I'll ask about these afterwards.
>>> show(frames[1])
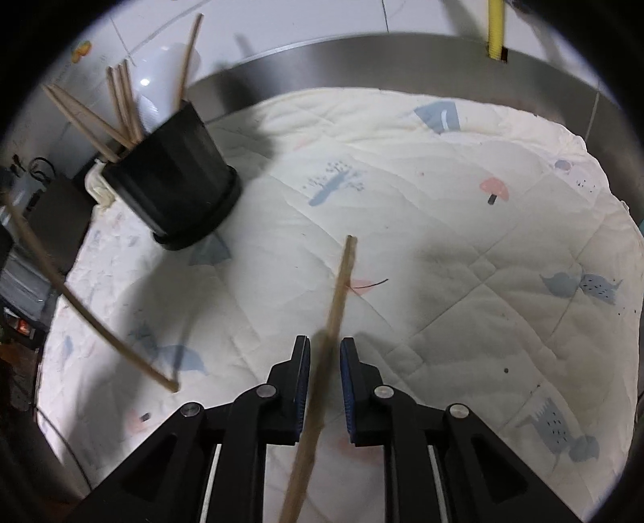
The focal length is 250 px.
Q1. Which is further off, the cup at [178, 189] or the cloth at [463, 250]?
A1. the cup

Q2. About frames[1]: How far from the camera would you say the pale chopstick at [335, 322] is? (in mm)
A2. around 142 mm

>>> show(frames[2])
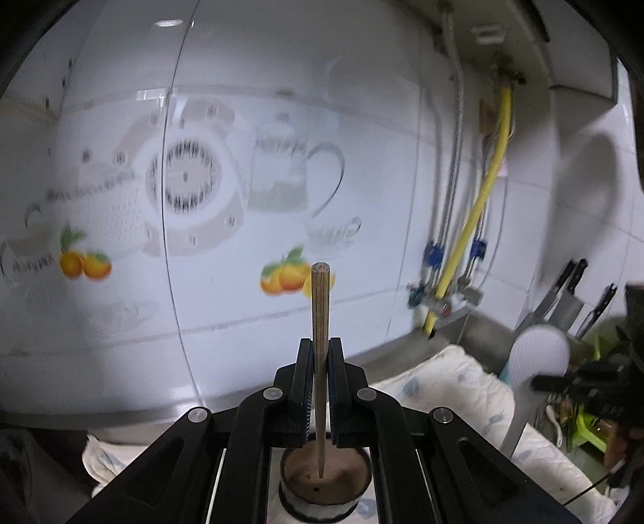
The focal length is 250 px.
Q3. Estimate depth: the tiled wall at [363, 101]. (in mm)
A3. around 248 mm

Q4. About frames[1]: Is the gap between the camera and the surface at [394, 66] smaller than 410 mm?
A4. yes

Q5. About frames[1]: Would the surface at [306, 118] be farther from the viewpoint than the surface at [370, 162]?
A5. yes

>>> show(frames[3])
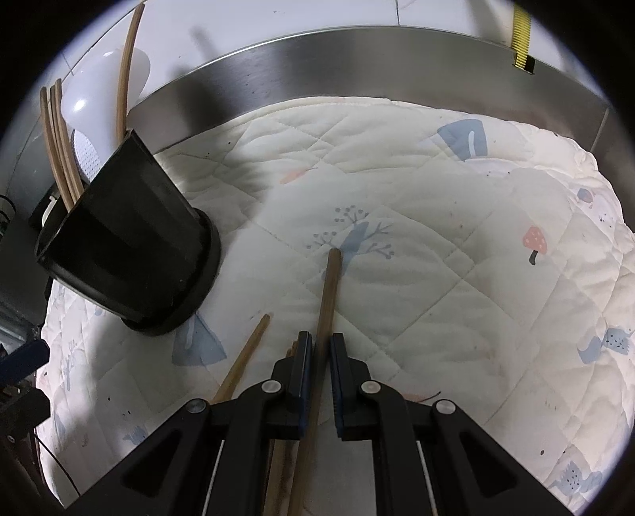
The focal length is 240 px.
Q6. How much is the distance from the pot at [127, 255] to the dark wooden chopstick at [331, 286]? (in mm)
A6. around 119 mm

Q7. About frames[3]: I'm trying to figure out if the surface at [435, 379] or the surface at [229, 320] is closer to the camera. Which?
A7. the surface at [435, 379]

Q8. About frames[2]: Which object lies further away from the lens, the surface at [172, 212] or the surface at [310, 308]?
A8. the surface at [310, 308]

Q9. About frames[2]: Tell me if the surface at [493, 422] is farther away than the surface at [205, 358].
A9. yes

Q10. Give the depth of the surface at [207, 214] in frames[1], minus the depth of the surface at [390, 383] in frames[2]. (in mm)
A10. -245 mm

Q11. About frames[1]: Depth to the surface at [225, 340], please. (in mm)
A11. around 149 mm

